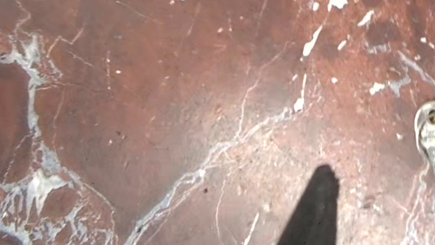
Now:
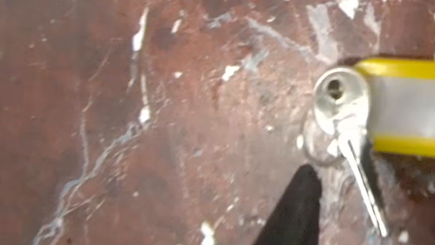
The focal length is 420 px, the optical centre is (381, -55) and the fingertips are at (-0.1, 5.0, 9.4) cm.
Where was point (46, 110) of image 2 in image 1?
[216, 82]
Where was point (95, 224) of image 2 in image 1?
[233, 181]
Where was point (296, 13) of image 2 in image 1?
out of view
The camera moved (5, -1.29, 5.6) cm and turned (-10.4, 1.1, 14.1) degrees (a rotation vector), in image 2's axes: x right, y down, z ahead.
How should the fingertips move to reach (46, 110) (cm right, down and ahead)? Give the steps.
In image 1: (216, 82)
Lens distortion: small
With the camera's turn undone = (216, 82) rotated by (10.4, -1.1, -14.1) degrees = (243, 38)
Disparity in x = 243 - 46 = 197 px
Pixels from centre = 243 - 381 = -138 px
Depth = (focal length × move right - pixels from centre × move ahead) / disparity = (420 × 5 - (-138) × 5.6) / 197 = (2100 - (-772.8)) / 197 = 2872.8 / 197 = 14.6 cm
Right of the camera ≈ -11.7 cm
Down from the camera ≈ 5.4 cm
Offset = (right, down, depth) - fingertips = (-11.7, 5.4, 14.6) - (-0.1, 5.0, 9.4) = (-11.6, 0.4, 5.2) cm
If I closed now, would that point be between the fingertips? no
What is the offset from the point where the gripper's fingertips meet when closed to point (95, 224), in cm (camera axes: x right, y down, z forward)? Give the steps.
In image 1: (233, 181)
Lens distortion: small
With the camera's turn undone = (233, 181) rotated by (10.4, -1.1, -14.1) degrees = (285, 117)
Disparity in x = 285 - 95 = 190 px
Pixels from centre = 285 - 381 = -96 px
Depth = (focal length × move right - pixels from centre × move ahead) / disparity = (420 × 5 - (-96) × 5.6) / 190 = (2100 - (-537.6)) / 190 = 2637.6 / 190 = 13.9 cm
Right of the camera ≈ -9.5 cm
Down from the camera ≈ 8.7 cm
Offset = (right, down, depth) - fingertips = (-9.5, 8.7, 13.9) - (-0.1, 5.0, 9.4) = (-9.4, 3.7, 4.5) cm
If I closed now, would that point be between the fingertips? no
